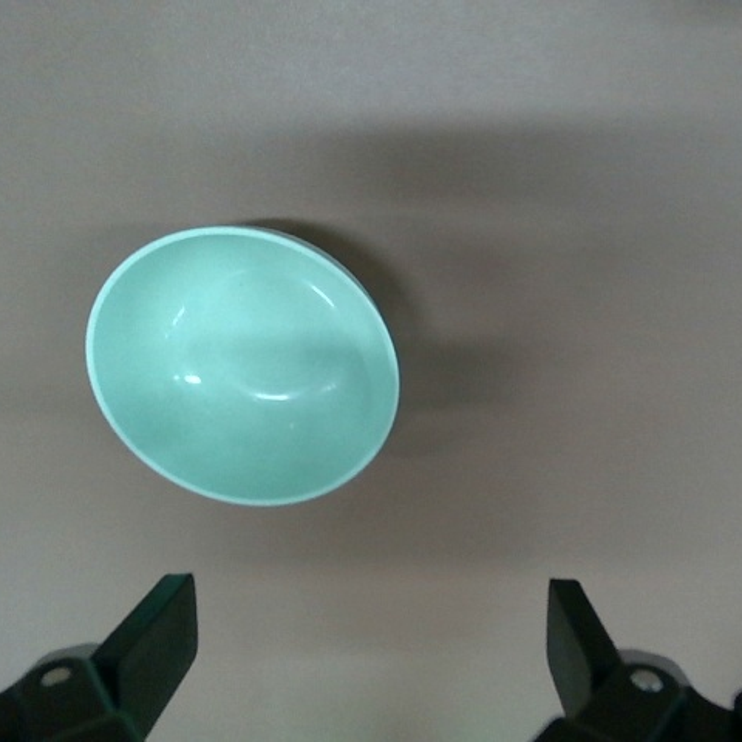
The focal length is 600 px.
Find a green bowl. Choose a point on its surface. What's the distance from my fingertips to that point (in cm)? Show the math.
Where the fingertips would meet: at (377, 591), depth ~ 16.4 cm
Green bowl: at (243, 367), depth ~ 30.8 cm
Forward = object depth - fingertip depth = 30.8 - 16.4 = 14.4 cm
Right of the fingertips ~ -7.8 cm
Down from the fingertips ~ -6.3 cm
Straight-line distance = sqrt(forward**2 + right**2 + down**2) = sqrt(14.4**2 + (-7.8)**2 + (-6.3)**2) = 17.5 cm
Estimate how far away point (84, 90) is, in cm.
25.5
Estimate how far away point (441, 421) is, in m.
0.329
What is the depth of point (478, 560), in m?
0.374
